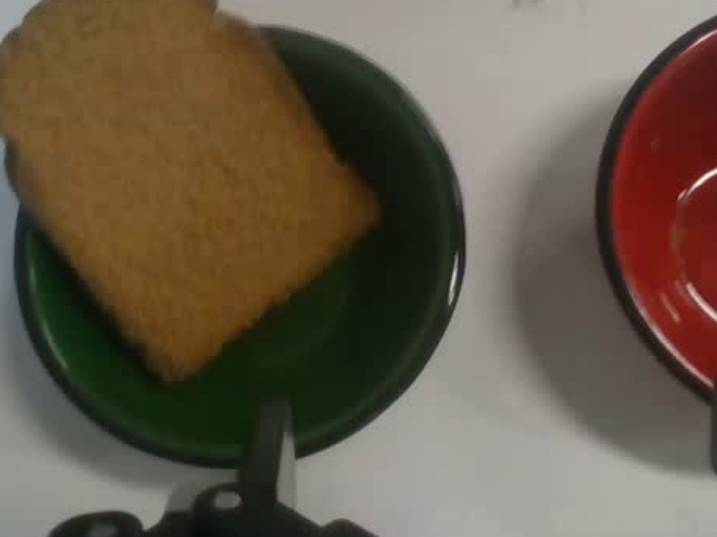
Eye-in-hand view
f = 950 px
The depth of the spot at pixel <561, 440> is 365 mm.
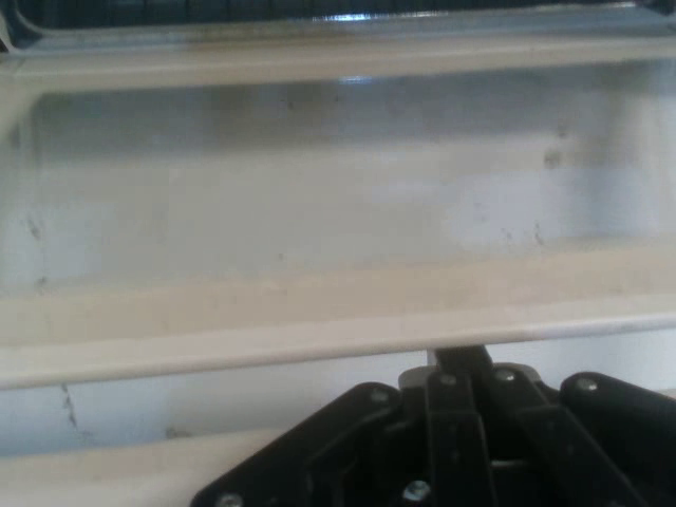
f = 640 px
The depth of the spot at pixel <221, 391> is 331 mm.
